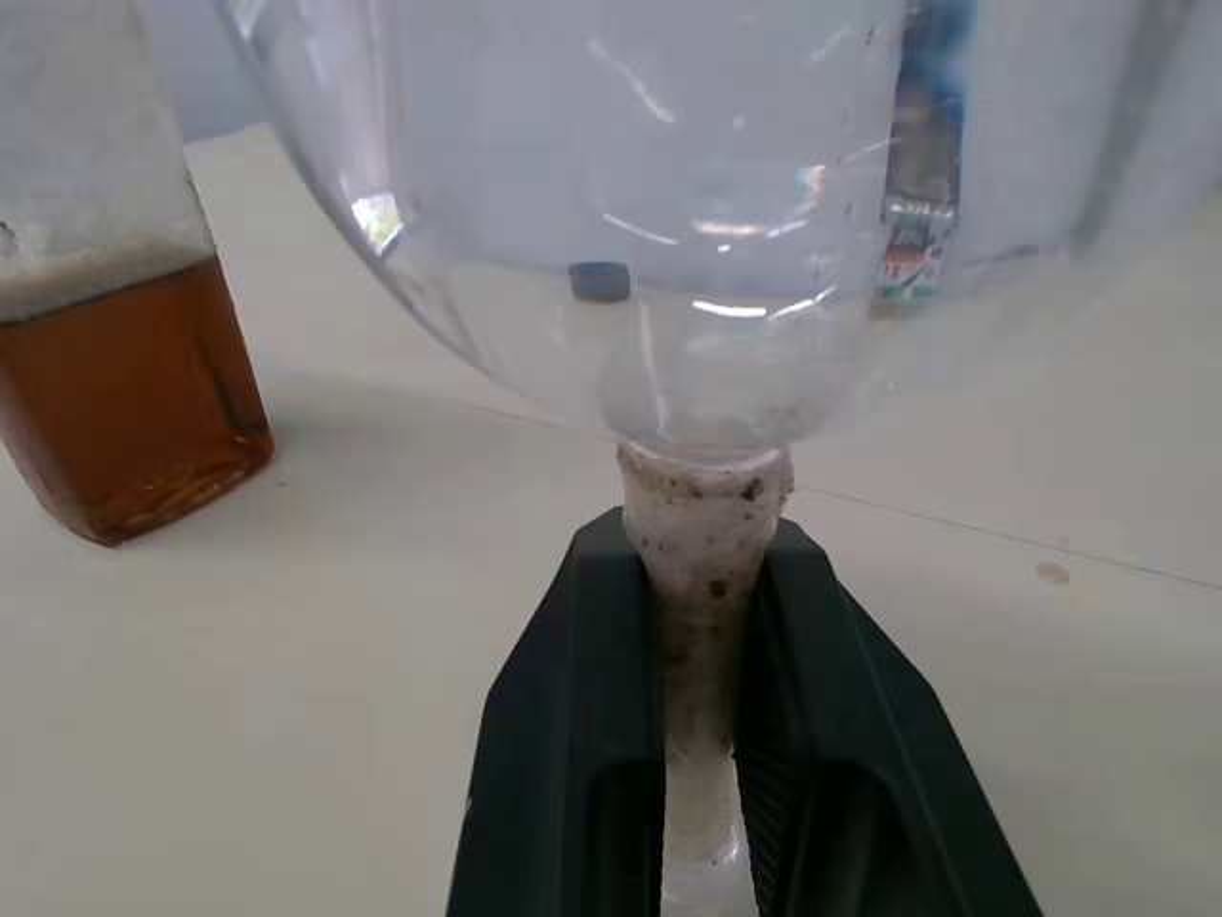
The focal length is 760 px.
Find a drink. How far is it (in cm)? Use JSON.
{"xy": [83, 419], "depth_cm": 18.6}
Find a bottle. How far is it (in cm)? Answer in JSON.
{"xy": [142, 457], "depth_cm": 19.9}
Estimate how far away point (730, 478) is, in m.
0.066
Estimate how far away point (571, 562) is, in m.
0.074
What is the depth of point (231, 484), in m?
0.221
